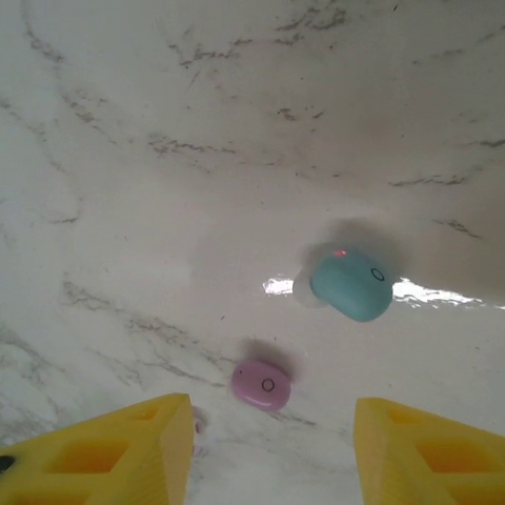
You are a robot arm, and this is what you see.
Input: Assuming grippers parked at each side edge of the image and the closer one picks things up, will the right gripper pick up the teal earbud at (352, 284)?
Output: yes
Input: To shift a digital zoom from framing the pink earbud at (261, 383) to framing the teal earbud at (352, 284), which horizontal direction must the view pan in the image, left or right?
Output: right
